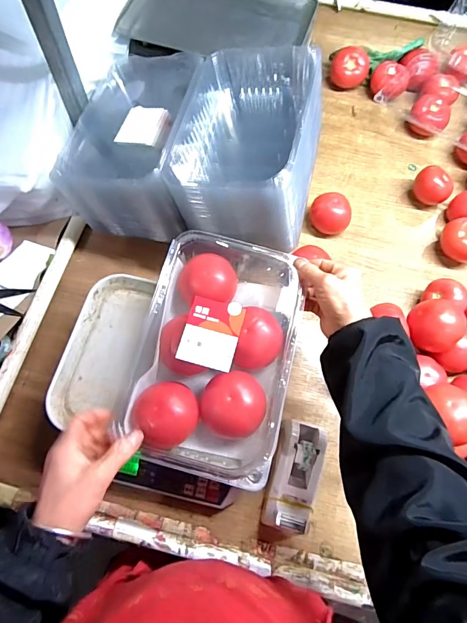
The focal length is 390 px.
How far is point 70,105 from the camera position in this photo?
25.28 inches

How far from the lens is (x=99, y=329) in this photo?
52.1cm

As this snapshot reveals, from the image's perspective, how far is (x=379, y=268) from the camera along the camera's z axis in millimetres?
691

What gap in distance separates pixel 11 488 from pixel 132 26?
2.663ft

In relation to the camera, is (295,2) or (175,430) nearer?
(175,430)

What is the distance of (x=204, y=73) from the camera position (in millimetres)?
598

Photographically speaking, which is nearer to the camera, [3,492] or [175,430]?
[175,430]

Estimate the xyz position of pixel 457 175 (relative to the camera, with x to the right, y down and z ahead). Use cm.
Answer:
(44.5, -26.9, 76.9)

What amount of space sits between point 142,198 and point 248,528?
49.4 cm

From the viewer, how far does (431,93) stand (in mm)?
779

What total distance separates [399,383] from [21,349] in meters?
0.529

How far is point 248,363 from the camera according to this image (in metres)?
0.460

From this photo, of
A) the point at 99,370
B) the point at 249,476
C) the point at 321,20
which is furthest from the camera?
the point at 321,20

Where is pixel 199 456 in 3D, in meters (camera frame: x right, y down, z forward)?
(-0.041, 0.173, 0.461)

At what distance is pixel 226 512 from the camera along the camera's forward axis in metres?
0.537

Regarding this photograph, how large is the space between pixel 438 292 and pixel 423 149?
0.353 metres

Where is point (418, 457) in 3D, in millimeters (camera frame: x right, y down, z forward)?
(167, 132, 349)

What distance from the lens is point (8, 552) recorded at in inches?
12.58

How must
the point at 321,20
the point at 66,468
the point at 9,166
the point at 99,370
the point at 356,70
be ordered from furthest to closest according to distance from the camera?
the point at 321,20
the point at 356,70
the point at 9,166
the point at 99,370
the point at 66,468

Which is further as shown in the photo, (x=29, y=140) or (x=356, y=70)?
(x=356, y=70)

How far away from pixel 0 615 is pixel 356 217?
0.724 metres

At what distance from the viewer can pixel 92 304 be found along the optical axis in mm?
523

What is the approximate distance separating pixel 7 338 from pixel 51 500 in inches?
13.37
